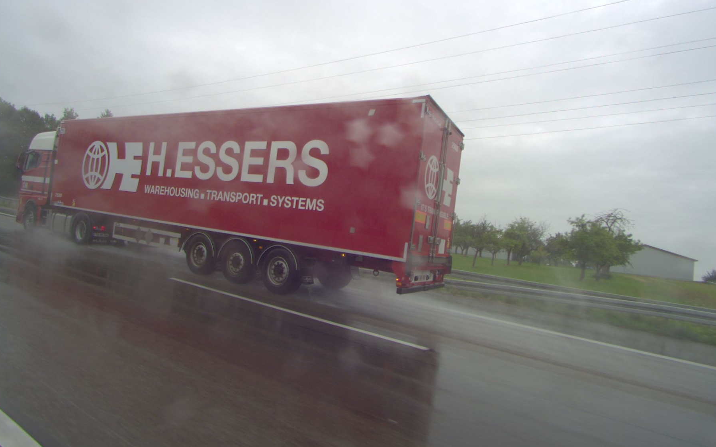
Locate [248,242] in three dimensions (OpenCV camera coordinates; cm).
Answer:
(-250, 42, 894)

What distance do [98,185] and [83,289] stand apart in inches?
122

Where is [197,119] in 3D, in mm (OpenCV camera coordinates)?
(-4123, -2568, 10131)

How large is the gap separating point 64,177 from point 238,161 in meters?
8.31

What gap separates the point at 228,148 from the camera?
31.1 feet

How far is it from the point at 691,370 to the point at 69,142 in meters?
17.4

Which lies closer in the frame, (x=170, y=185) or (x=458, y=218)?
(x=458, y=218)

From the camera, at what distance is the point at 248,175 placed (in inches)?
358

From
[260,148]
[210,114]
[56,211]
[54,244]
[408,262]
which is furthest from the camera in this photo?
[56,211]

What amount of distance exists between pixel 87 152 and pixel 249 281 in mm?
8052

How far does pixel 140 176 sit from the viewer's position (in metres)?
11.1

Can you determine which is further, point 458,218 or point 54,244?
point 54,244

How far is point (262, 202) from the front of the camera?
877cm

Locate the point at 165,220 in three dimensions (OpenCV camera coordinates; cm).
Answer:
(-511, -7, 1041)

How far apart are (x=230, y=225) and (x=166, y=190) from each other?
2.64 m

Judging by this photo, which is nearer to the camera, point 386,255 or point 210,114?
point 386,255

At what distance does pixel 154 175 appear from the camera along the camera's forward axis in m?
10.8

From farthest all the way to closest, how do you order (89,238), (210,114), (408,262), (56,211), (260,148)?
(56,211) > (89,238) > (210,114) > (260,148) > (408,262)

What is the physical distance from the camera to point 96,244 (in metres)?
11.8

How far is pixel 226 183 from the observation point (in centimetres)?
941

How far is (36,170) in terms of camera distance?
47.3ft

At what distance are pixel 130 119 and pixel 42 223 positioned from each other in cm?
593

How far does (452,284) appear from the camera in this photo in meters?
7.06
